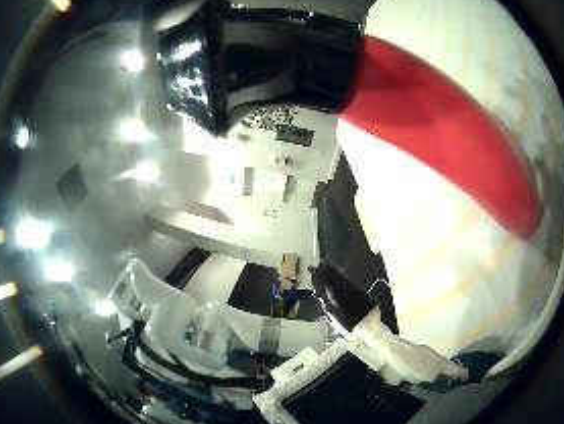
How far from the camera would you say the spot at pixel (x=290, y=288) is? Use feet. Answer in a sentence.
The camera depth at the spot at pixel (x=290, y=288) is 8.7 feet.
Does the spot at pixel (x=308, y=133) appear deeper in the image than the spot at pixel (x=363, y=241)? Answer yes or no.
Yes.
how far is the spot at pixel (x=284, y=182) from the spot at pixel (x=290, y=288) in real life
Use feet. Answer in a sentence.
The estimated distance from the spot at pixel (x=284, y=182) to the spot at pixel (x=290, y=288) is 7.7 feet.
Range to the spot at pixel (x=282, y=204)? Use feet. Answer in a sentence.
From where the picture was taken, the spot at pixel (x=282, y=204) is about 13.2 feet away.
Order the spot at pixel (x=284, y=182) and the spot at pixel (x=324, y=157) by distance to the camera: which is closest? Answer in a sentence.
Looking at the spot at pixel (x=284, y=182) and the spot at pixel (x=324, y=157), the camera sits closer to the spot at pixel (x=324, y=157).
Give the depth of the spot at pixel (x=186, y=149) relative to the camera. Use feet. Answer in a sentence.
Looking through the camera, the spot at pixel (x=186, y=149) is about 10.8 feet away.
